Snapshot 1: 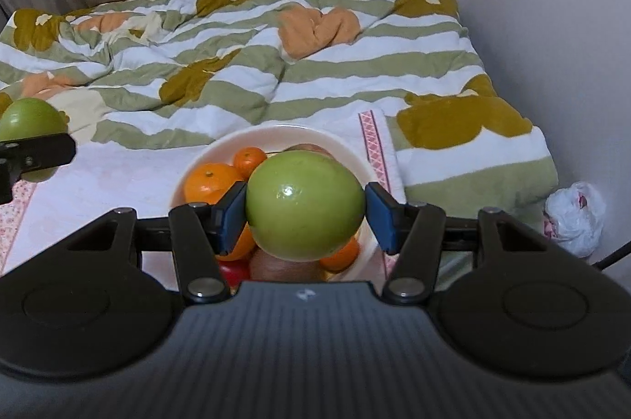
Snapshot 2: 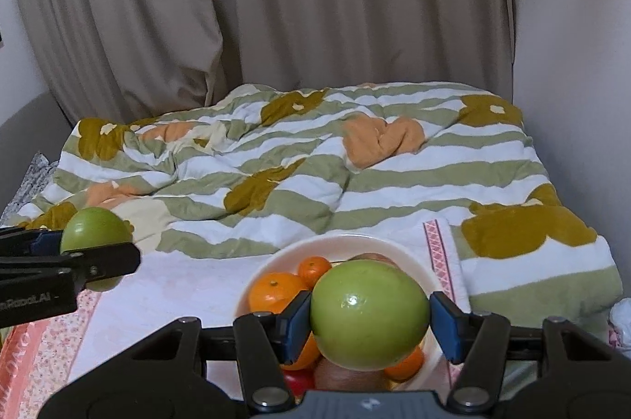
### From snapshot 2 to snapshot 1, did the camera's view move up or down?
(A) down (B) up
A

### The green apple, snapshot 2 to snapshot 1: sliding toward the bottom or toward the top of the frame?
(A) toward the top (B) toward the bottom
A

